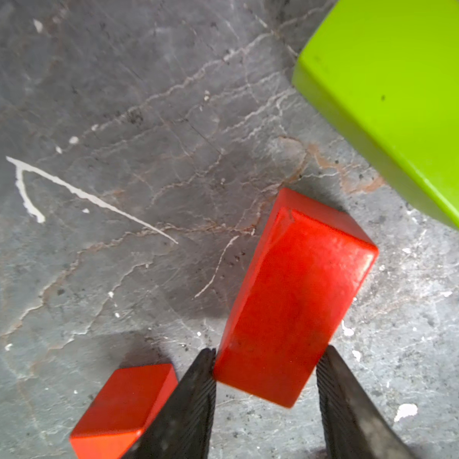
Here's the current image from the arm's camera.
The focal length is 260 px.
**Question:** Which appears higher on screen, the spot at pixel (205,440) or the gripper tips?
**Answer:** the gripper tips

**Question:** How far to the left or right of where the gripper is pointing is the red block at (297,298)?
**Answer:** 0.4 inches right

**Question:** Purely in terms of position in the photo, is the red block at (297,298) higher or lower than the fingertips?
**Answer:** higher

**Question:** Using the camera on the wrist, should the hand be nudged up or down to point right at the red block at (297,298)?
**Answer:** up

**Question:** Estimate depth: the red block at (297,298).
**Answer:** approximately 3.0 inches

